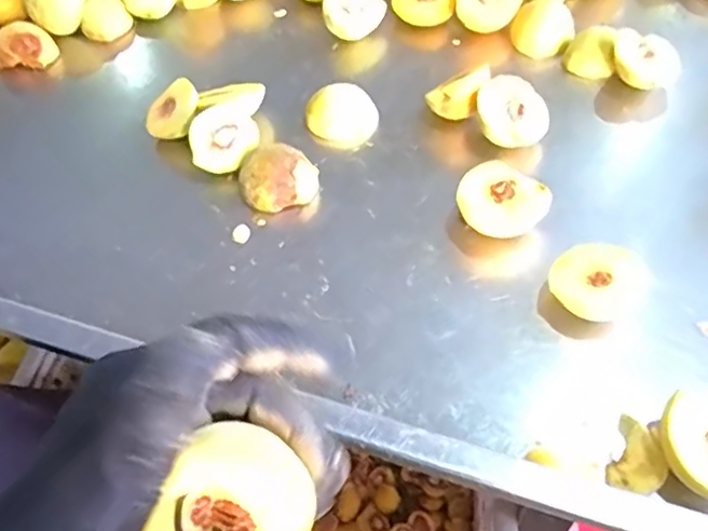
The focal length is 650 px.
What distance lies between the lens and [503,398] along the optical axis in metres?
0.461

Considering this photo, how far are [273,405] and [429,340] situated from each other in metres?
0.250

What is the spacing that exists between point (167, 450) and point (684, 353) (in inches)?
15.78

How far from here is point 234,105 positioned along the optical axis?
60.3cm

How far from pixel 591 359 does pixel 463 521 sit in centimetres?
32.3

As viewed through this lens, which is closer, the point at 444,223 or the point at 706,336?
the point at 706,336

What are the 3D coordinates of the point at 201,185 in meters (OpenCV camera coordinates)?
(-0.142, -0.075, 0.608)

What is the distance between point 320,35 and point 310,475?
57.3cm

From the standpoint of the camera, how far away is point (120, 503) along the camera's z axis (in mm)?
198

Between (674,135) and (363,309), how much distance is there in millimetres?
342

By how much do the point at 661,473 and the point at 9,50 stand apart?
735 millimetres

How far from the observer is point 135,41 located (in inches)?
30.40

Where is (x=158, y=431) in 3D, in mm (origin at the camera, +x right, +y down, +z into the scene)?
(-58, 49, 195)

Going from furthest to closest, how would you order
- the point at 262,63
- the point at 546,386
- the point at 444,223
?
the point at 262,63 → the point at 444,223 → the point at 546,386

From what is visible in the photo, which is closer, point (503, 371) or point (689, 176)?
point (503, 371)

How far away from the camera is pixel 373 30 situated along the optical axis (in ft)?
2.364

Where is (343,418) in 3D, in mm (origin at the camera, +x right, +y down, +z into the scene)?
(-6, 95, 406)

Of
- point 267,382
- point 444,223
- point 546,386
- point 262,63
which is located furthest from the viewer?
point 262,63

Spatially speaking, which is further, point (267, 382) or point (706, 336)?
point (706, 336)

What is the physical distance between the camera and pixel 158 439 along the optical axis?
0.641 feet

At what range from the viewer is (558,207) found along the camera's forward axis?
0.572 metres

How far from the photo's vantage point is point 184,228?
57.9 cm

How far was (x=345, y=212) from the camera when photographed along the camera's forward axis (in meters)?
0.574
